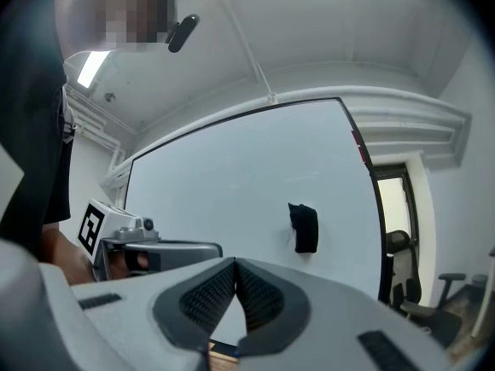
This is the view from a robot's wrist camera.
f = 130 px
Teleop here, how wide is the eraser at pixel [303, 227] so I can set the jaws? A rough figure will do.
7 centimeters

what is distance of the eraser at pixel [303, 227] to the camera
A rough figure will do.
32 centimeters

